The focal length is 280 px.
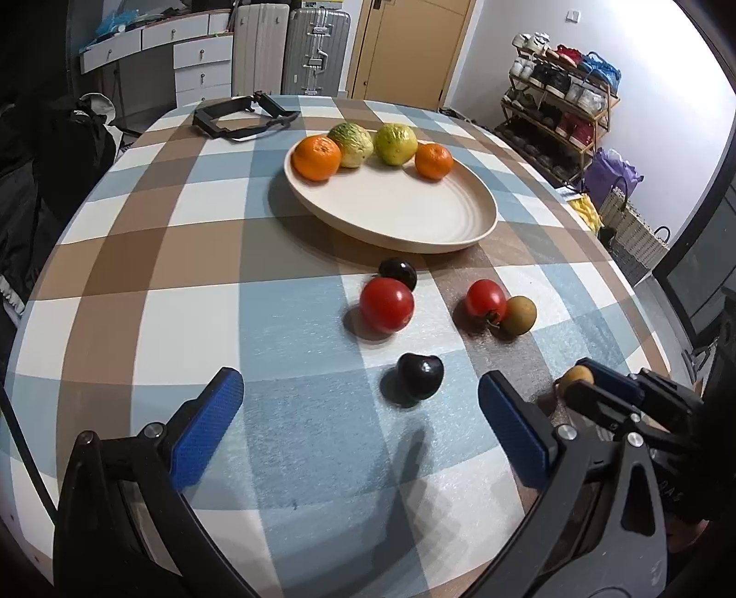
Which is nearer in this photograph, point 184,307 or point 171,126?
point 184,307

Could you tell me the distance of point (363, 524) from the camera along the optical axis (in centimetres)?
9.5

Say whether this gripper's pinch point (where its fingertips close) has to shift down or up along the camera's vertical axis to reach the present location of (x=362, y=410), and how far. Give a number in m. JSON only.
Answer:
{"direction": "down", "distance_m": 0.026}

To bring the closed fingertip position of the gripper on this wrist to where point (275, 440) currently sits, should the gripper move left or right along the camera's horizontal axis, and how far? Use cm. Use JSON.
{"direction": "left", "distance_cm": 4.0}

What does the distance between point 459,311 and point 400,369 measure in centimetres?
7.2

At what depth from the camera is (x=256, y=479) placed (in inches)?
3.94

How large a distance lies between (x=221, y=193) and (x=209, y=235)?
0.057m

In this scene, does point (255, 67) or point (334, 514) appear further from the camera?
point (255, 67)

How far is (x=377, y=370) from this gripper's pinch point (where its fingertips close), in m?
0.021

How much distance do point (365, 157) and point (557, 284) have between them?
8.86 inches

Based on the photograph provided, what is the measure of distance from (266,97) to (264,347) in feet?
1.239

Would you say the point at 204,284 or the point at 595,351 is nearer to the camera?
the point at 204,284

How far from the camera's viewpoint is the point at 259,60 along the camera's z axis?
1123 millimetres

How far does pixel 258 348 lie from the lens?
0.465ft

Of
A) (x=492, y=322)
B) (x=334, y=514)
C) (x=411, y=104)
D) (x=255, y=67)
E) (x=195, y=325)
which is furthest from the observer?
(x=411, y=104)

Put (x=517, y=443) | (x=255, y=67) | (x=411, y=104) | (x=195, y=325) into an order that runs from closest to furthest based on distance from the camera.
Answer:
(x=517, y=443), (x=195, y=325), (x=255, y=67), (x=411, y=104)

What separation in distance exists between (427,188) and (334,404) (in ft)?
0.750

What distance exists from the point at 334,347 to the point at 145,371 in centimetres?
11.0

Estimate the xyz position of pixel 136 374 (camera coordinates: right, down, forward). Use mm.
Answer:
(-123, 48, 113)

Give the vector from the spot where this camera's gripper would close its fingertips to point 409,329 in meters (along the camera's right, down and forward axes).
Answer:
(0.029, -0.010, 0.037)

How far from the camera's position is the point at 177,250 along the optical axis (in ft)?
0.561

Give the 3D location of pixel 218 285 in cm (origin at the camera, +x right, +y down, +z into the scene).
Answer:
(-8.9, -0.1, 16.1)

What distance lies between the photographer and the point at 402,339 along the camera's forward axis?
0.162 m

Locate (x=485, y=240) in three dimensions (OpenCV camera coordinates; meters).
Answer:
(0.117, -0.044, 0.243)

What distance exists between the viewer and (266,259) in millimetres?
181

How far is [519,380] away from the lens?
0.157 metres

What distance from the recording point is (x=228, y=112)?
34.5 centimetres
